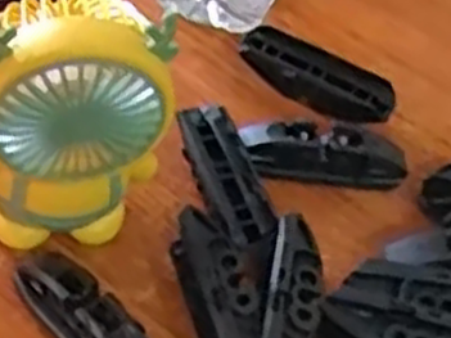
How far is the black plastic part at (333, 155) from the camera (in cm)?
42.4
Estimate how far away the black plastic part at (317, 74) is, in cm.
45.6
